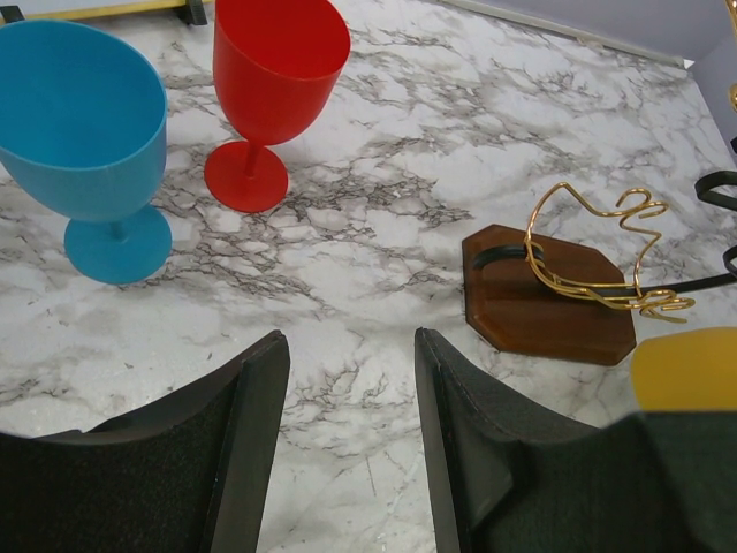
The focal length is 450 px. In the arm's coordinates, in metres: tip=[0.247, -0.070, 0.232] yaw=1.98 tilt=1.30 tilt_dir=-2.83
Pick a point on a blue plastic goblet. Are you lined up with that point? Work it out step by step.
Blue plastic goblet: pixel (83, 100)
Spot straight below the gripper: (259, 416)
Gap right in the image ≈ -0.128 m
Gap up in the image ≈ 0.152 m
Image right, in the arm's axes = (cos(yaw), sin(yaw)) = (cos(1.98), sin(1.98)) = (-0.398, 0.917)
Image up, in the arm's axes = (-sin(yaw), cos(yaw)) = (-0.917, -0.398)
Move = gap right × image right + gap up × image up = -0.128 × (-0.398, 0.917) + 0.152 × (-0.917, -0.398) = (-0.088, -0.178) m
New position = tip + move = (0.247, -0.070) + (-0.088, -0.178) = (0.159, -0.248) m
Length of the move = √((-0.088)² + (-0.178)²) = 0.199 m
Lined up (within 0.02 m)? 0.199 ≥ 0.02, so no
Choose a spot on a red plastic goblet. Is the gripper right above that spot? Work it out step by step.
Red plastic goblet: pixel (282, 51)
Spot straight below the gripper: (259, 416)
Gap right in the image ≈ -0.023 m, after correcting for the viewing angle (in raw pixels, the point is right of the landing spot)
Gap up in the image ≈ 0.231 m
Image right, in the arm's axes = (cos(yaw), sin(yaw)) = (cos(1.98), sin(1.98)) = (-0.398, 0.917)
Image up, in the arm's axes = (-sin(yaw), cos(yaw)) = (-0.917, -0.398)
Move = gap right × image right + gap up × image up = -0.023 × (-0.398, 0.917) + 0.231 × (-0.917, -0.398) = (-0.203, -0.113) m
New position = tip + move = (0.247, -0.070) + (-0.203, -0.113) = (0.044, -0.183) m
Length of the move = √((-0.203)² + (-0.113)²) = 0.232 m
Lined up (within 0.02 m)? 0.232 ≥ 0.02, so no
